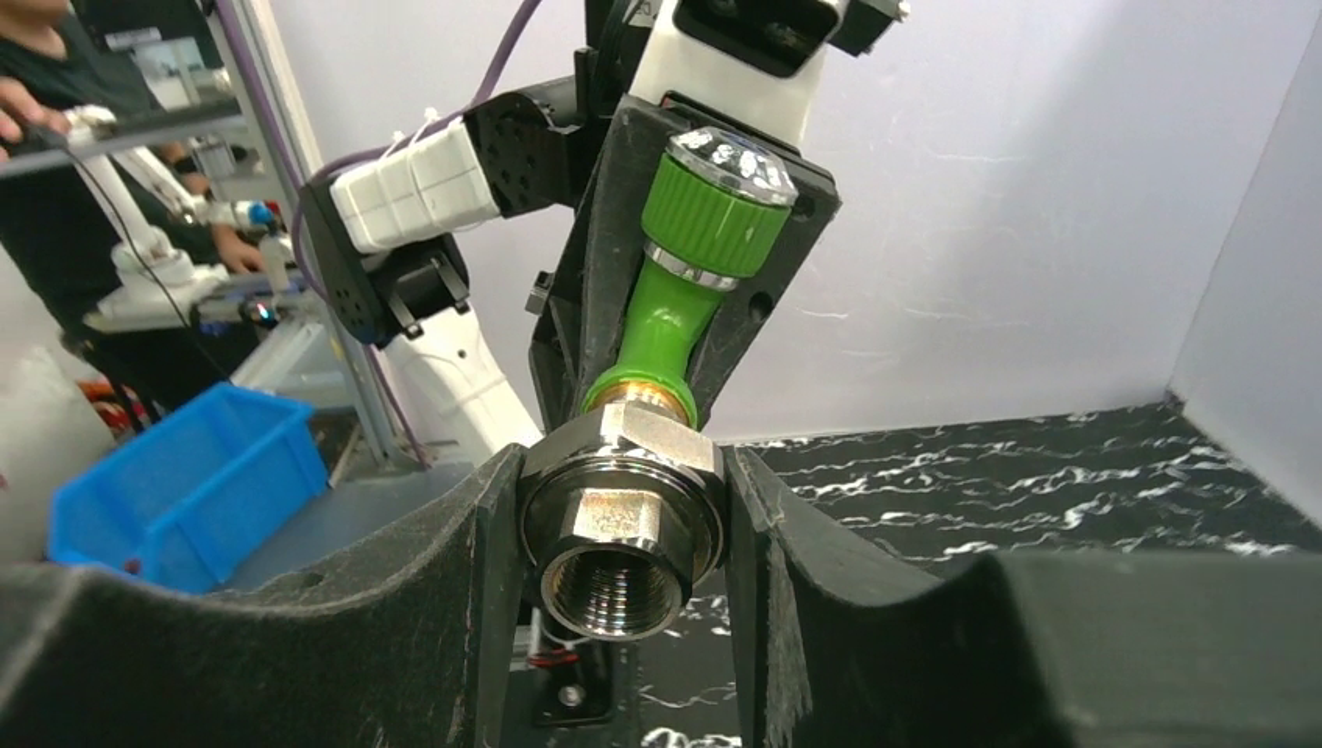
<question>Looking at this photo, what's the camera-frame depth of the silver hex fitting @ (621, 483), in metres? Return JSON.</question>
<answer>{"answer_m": 0.119}</answer>
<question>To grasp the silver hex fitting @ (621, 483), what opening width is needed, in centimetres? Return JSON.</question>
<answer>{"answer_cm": 3.7}</answer>
